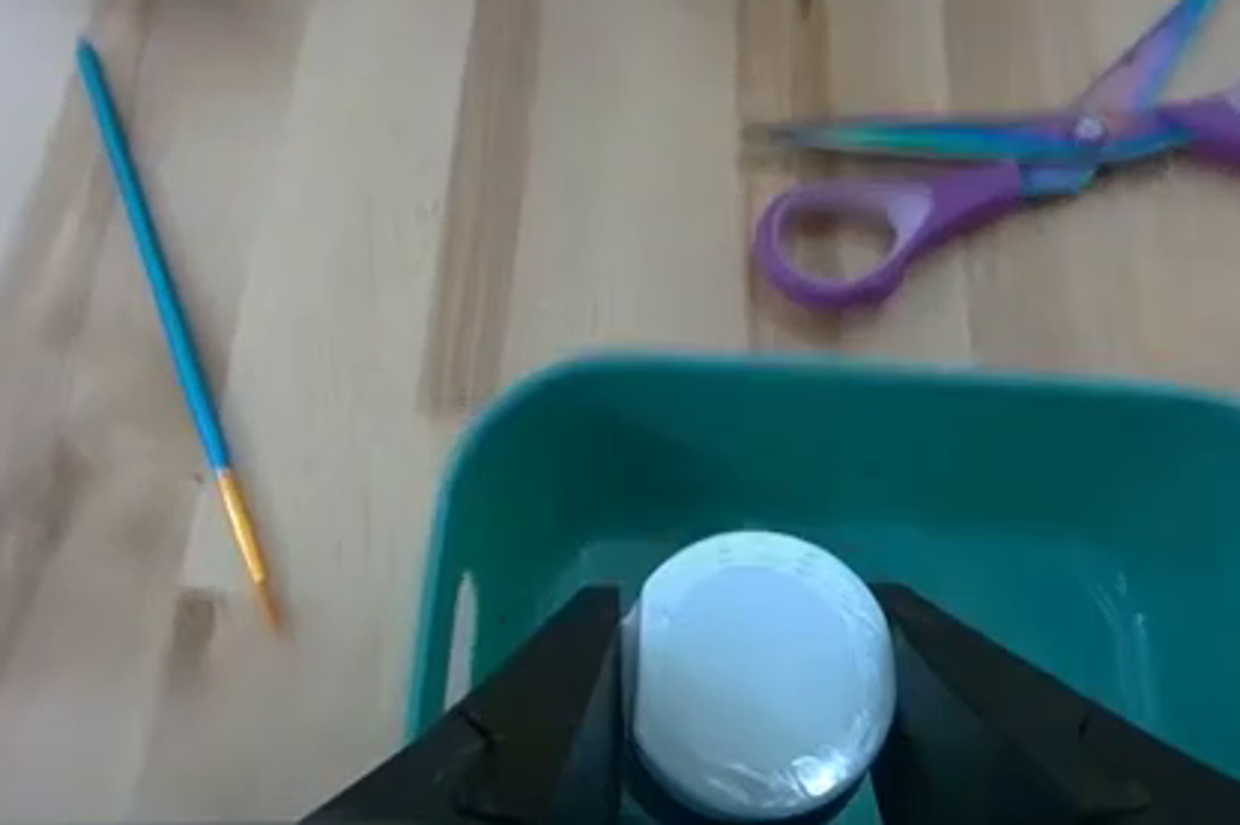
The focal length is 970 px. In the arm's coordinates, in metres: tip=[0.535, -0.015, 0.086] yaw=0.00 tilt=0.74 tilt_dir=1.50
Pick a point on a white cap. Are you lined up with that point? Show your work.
White cap: at (757, 650)
Where the gripper would land if lowered vertically: (746, 623)
Error right in the picture ≈ -0.002 m
Error up in the picture ≈ -0.007 m
Picture right, in the arm's axes = (cos(yaw), sin(yaw)) = (cos(0.00), sin(0.00)) = (1.000, 0.000)
Picture up, in the arm's axes = (-sin(yaw), cos(yaw)) = (0.000, 1.000)
Move = error right × picture right + error up × picture up = -0.002 × (1.000, 0.000) + (-0.007) × (0.000, 1.000) = (-0.002, -0.007) m
Goal = tip + move = (0.535, -0.015) + (-0.002, -0.007) = (0.533, -0.022) m
Distance to move = √((-0.002)² + (-0.007)²) = 0.007 m
Lined up (within 0.02 m)? 0.007 < 0.02, so yes
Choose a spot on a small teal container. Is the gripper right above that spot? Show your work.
Small teal container: at (1116, 518)
Where the gripper would land if lowered vertically: (746, 623)
Error right in the picture ≈ 0.090 m
Error up in the picture ≈ 0.038 m
Picture right, in the arm's axes = (cos(yaw), sin(yaw)) = (cos(0.00), sin(0.00)) = (1.000, 0.000)
Picture up, in the arm's axes = (-sin(yaw), cos(yaw)) = (0.000, 1.000)
Move = error right × picture right + error up × picture up = 0.090 × (1.000, 0.000) + 0.038 × (0.000, 1.000) = (0.090, 0.038) m
Goal = tip + move = (0.535, -0.015) + (0.090, 0.038) = (0.625, 0.023) m
Distance to move = √(0.090² + 0.038²) = 0.098 m
Lined up (within 0.02 m)? 0.098 ≥ 0.02, so no
